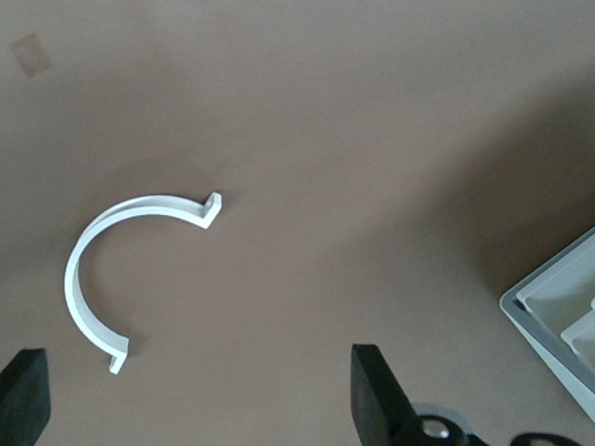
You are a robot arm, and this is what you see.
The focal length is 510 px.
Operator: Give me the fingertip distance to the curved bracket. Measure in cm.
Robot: 27.7 cm.
